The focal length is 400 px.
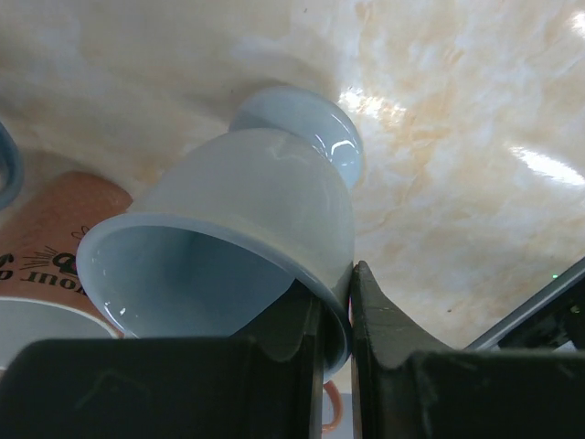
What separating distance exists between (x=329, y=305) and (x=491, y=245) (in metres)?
0.236

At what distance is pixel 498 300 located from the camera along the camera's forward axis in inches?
13.75

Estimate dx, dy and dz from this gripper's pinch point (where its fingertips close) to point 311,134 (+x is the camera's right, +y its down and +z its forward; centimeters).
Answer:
(-0.8, -5.6, 2.1)

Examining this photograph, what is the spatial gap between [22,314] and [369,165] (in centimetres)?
18.2

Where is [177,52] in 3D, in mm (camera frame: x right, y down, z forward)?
(-51, -75, 182)

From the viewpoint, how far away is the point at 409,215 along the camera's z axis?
26.3 cm

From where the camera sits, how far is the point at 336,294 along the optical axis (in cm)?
10.4

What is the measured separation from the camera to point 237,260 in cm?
16.2

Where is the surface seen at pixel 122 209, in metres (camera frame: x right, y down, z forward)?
(-0.091, -0.005, 0.225)

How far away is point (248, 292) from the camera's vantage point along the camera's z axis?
0.518 ft

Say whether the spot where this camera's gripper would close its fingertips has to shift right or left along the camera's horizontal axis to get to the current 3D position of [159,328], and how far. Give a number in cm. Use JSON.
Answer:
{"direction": "left", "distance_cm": 6.4}

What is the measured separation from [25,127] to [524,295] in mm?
390

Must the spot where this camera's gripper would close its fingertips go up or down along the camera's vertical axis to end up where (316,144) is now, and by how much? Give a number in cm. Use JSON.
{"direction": "up", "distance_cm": 5.2}

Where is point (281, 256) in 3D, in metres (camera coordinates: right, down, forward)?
(-0.002, 0.009, 0.097)

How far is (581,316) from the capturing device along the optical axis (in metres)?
0.331

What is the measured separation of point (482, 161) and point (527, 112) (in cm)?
3.8

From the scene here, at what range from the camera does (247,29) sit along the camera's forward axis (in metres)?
0.175

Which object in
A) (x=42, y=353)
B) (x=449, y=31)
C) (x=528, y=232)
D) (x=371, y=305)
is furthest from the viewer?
(x=528, y=232)

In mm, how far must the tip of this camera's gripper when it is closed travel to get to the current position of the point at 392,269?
169

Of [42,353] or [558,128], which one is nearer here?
[42,353]

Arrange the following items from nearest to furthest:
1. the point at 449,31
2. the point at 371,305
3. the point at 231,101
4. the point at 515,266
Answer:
the point at 371,305 < the point at 449,31 < the point at 231,101 < the point at 515,266

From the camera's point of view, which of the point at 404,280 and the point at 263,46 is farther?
the point at 404,280

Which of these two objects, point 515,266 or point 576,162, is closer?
point 576,162

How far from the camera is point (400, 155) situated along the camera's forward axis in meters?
0.227

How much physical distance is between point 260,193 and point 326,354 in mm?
51

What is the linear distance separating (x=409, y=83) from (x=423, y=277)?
175 mm

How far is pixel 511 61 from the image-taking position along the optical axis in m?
0.186
